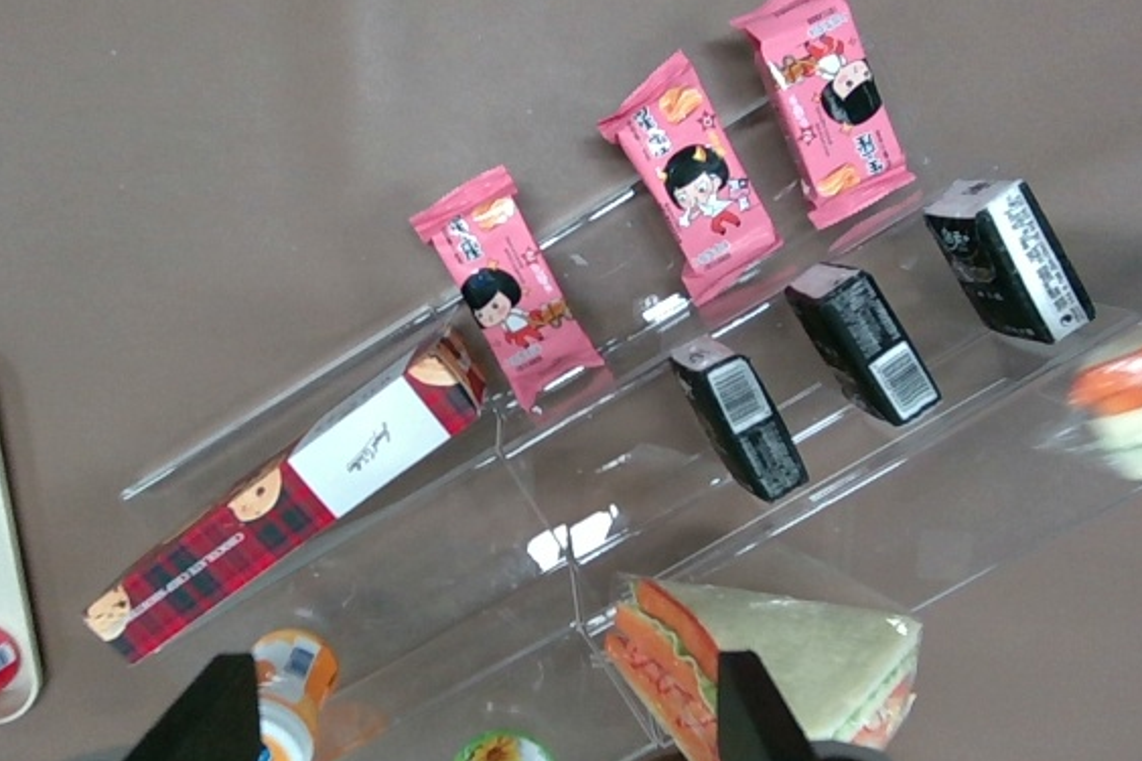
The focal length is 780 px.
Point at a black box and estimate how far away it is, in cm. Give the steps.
Location: (992, 232)
Edge pixels: (964, 181), (1053, 340)
Apparent size = sqrt((1053 - 964)^2 + (340 - 181)^2) = 182 px
Physical size: about 8.4 cm
Depth = focal length * physical size / apparent size = 780 * 8.4 / 182 = 36.0 cm
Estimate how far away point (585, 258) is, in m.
0.480
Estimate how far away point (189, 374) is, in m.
0.494
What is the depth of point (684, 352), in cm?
39.3
